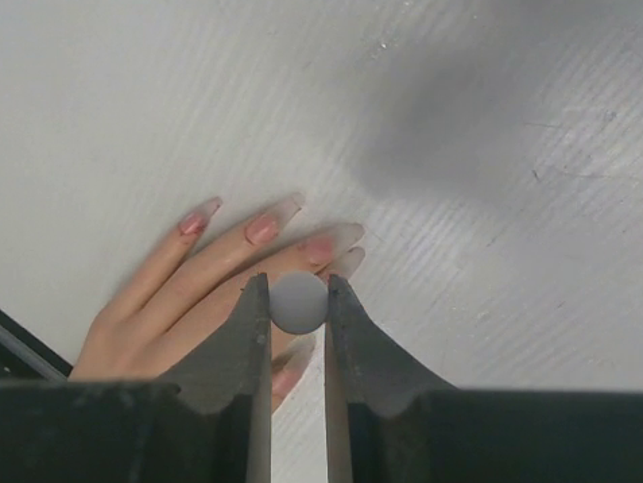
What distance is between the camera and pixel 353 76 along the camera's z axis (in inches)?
6.93

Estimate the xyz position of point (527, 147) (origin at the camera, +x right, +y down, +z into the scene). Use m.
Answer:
(0.066, -0.030, 0.169)

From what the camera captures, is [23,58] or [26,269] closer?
[23,58]

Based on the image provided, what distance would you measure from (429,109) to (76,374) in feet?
0.66

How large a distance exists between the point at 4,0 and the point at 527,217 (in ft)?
0.72

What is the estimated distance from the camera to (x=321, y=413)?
0.24 metres

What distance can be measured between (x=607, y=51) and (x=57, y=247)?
0.24 metres

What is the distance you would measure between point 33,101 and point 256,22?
0.11 m

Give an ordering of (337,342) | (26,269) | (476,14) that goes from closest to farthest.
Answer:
1. (337,342)
2. (476,14)
3. (26,269)

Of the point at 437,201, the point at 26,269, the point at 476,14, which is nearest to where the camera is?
the point at 476,14

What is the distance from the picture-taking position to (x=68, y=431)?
0.107 feet

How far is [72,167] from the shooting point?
0.750 feet

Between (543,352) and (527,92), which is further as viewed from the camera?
(543,352)

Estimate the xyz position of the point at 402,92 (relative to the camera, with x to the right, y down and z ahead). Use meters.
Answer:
(0.027, -0.049, 0.173)

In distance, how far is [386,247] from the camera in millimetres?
198

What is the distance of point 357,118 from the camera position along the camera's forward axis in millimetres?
181

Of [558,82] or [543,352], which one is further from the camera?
[543,352]

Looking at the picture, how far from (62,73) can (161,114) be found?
0.157 feet

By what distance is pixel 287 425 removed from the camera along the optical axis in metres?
0.25

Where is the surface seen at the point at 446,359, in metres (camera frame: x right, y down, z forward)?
(0.049, 0.046, 0.209)

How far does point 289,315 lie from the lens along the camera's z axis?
0.13 m

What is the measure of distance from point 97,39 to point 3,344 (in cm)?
19.2

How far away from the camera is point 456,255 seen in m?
0.19
